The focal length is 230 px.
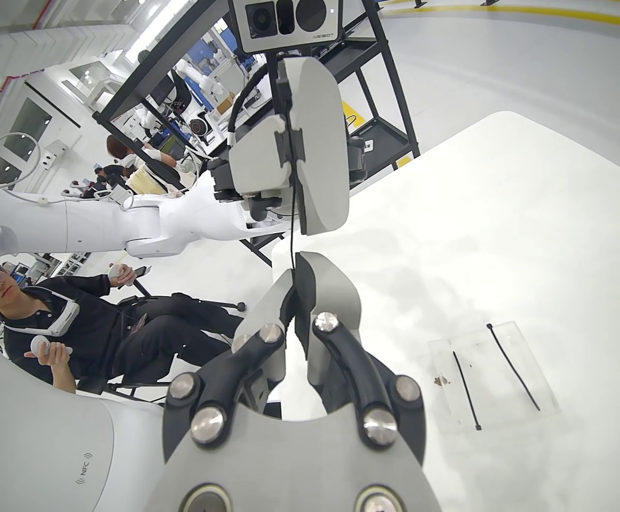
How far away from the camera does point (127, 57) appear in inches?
139.17

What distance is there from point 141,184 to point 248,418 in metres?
1.738

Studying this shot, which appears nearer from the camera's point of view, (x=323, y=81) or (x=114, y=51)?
(x=323, y=81)

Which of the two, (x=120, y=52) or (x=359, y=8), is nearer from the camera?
(x=359, y=8)

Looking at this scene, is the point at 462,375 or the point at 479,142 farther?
the point at 479,142

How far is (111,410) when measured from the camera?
374mm

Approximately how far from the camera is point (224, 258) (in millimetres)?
1797

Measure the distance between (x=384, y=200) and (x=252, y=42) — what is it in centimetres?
40.0

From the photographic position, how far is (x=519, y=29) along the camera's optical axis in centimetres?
136.6

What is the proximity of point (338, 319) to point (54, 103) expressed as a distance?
211.75 inches

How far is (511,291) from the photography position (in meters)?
0.278

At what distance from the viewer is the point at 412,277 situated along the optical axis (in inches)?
14.25

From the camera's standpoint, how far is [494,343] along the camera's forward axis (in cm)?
26.2

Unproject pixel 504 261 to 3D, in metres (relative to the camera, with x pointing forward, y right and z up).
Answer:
(0.298, 0.276, -0.009)

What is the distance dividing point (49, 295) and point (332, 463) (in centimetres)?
131.4

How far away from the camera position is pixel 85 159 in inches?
138.79

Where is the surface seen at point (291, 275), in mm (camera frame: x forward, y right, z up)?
(115, -5, -11)

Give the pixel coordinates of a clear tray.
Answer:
(489, 383)
